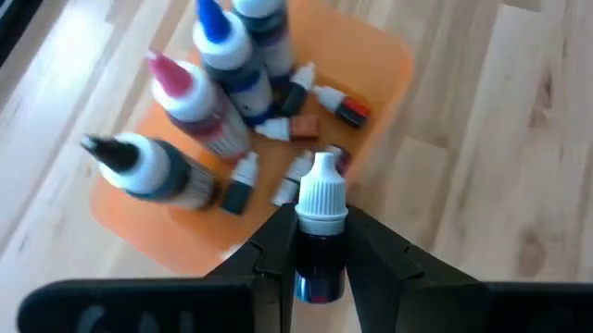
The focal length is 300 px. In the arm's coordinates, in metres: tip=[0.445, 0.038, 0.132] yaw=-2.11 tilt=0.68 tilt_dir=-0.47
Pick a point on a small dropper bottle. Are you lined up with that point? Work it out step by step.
Small dropper bottle: at (319, 217)
Where the gripper would land, going straight down: (326, 221)
Error right in the picture ≈ -0.003 m
Error up in the picture ≈ -0.003 m
Picture right, in the arm's axes = (cos(yaw), sin(yaw)) = (cos(-2.11), sin(-2.11)) = (-0.513, -0.858)
Picture up, in the arm's axes = (-sin(yaw), cos(yaw)) = (0.858, -0.513)
Move = error right · picture right + error up · picture up = -0.003 · (-0.513, -0.858) + (-0.003) · (0.858, -0.513) = (-0.001, 0.004) m
Goal = tip + move = (0.445, 0.038) + (-0.001, 0.004) = (0.444, 0.042) m
Length of the move = √((-0.001)² + 0.004²) = 0.004 m
Lined up (within 0.02 m)? 0.004 < 0.02, so yes
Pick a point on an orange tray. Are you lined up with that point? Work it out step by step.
Orange tray: at (380, 68)
Where the gripper would land, going straight down: (326, 221)
Error right in the picture ≈ 0.052 m
Error up in the picture ≈ 0.143 m
Picture right, in the arm's axes = (cos(yaw), sin(yaw)) = (cos(-2.11), sin(-2.11)) = (-0.513, -0.858)
Picture up, in the arm's axes = (-sin(yaw), cos(yaw)) = (0.858, -0.513)
Move = error right · picture right + error up · picture up = 0.052 · (-0.513, -0.858) + 0.143 · (0.858, -0.513) = (0.096, -0.118) m
Goal = tip + move = (0.445, 0.038) + (0.096, -0.118) = (0.541, -0.080) m
Length of the move = √(0.096² + (-0.118)²) = 0.152 m
Lined up (within 0.02 m)? 0.152 ≥ 0.02, so no
